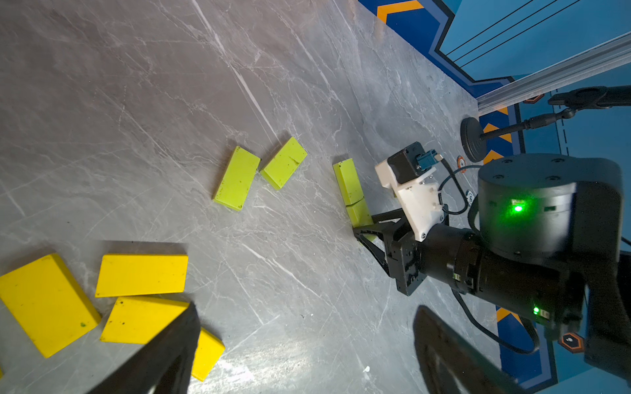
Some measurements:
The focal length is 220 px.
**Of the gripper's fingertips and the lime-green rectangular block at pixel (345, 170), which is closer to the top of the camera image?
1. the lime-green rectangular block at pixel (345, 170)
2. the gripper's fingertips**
1. the lime-green rectangular block at pixel (345, 170)

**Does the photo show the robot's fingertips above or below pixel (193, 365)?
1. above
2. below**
1. above

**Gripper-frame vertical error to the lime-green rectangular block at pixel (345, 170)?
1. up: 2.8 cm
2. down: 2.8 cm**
2. down: 2.8 cm

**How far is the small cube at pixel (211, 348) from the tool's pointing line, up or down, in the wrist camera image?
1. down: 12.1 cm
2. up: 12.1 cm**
1. down: 12.1 cm

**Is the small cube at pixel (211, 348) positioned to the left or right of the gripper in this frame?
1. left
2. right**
1. left

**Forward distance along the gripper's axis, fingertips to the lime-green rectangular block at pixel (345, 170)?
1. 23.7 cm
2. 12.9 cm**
1. 23.7 cm

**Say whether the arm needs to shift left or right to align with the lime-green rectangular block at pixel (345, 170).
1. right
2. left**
1. right

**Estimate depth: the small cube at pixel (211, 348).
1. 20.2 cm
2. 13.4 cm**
1. 20.2 cm

